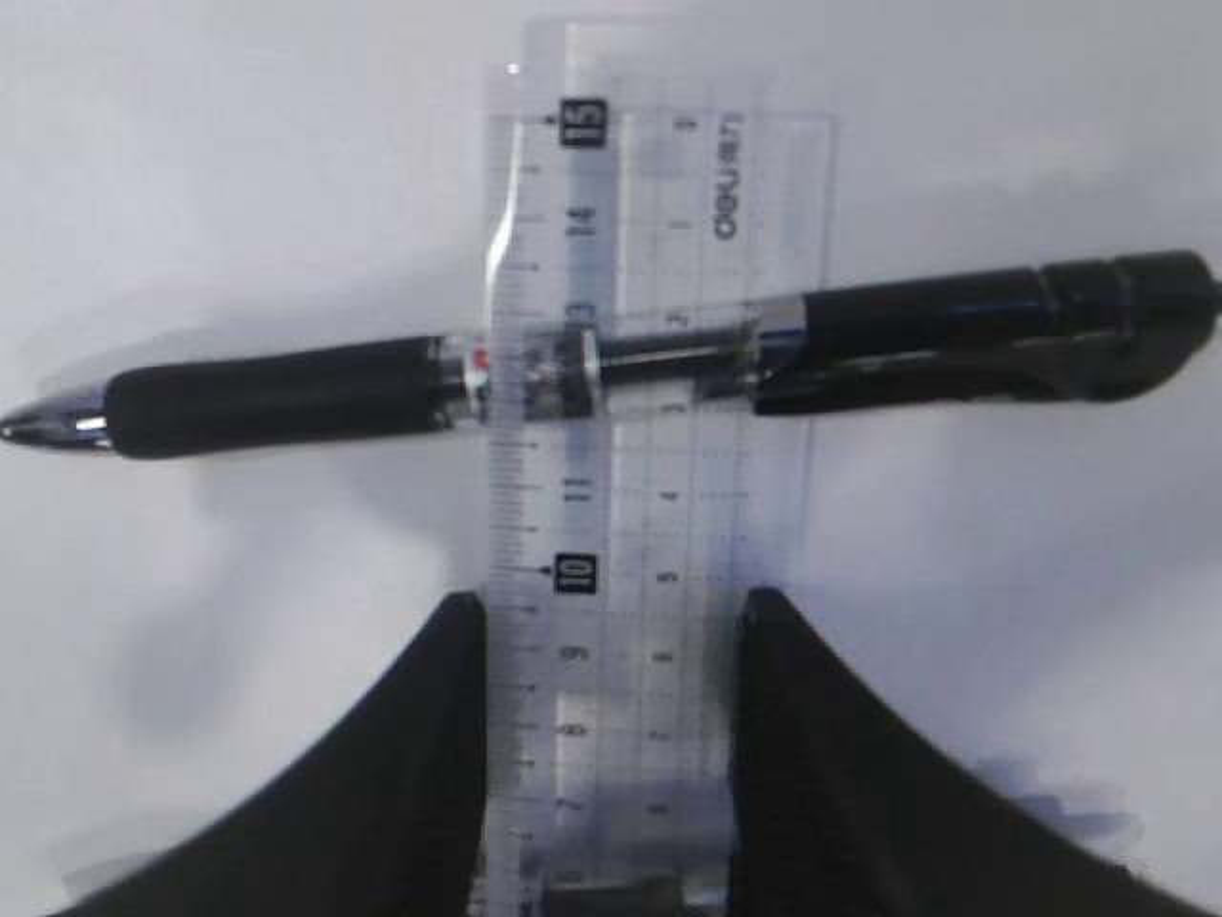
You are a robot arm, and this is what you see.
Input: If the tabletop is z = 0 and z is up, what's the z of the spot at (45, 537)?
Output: roughly 0 centimetres
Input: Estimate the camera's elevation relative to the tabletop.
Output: roughly 11 centimetres
